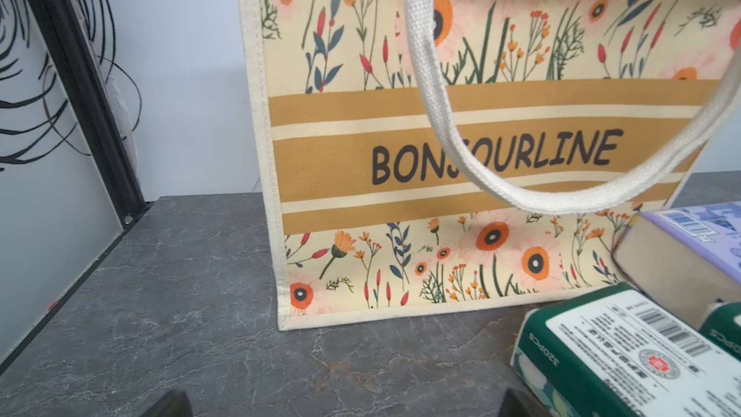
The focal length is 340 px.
from the fingertips, is the cream loop handle at [502, 191] under 200 millimeters away

yep

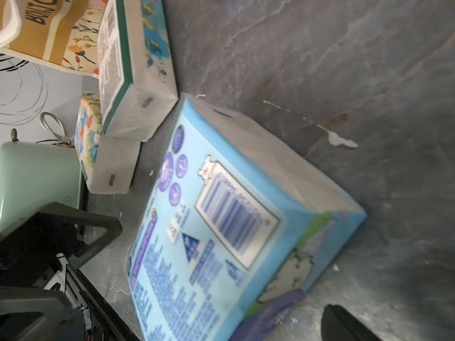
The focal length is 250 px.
from the fingertips, is the canvas bag at [21, 4] under 100 millimeters away

nope

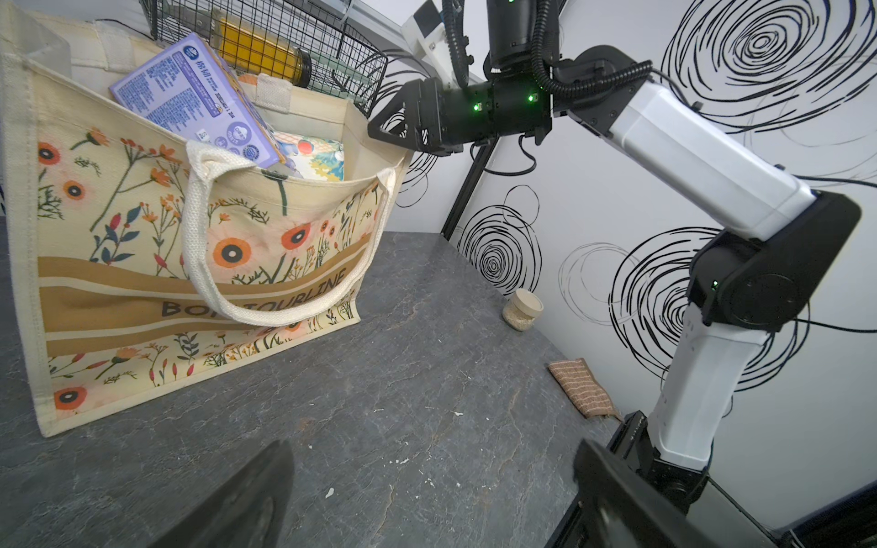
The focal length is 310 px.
from the fingertips, is the canvas bag at [171, 248] under 400 millimeters away

yep

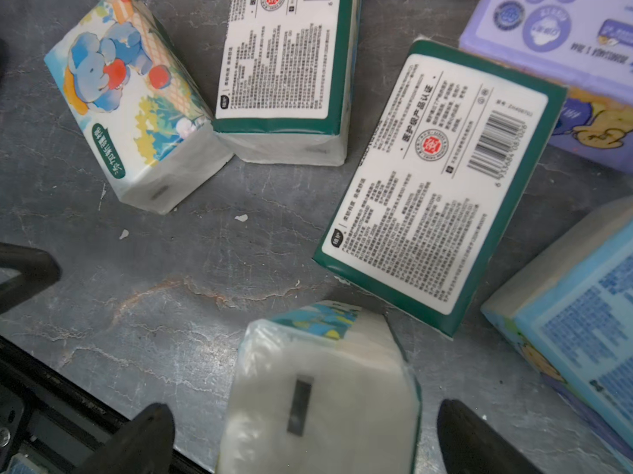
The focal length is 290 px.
from the fingertips, is the light blue pack at [611, 312] under 350 millimeters away

yep

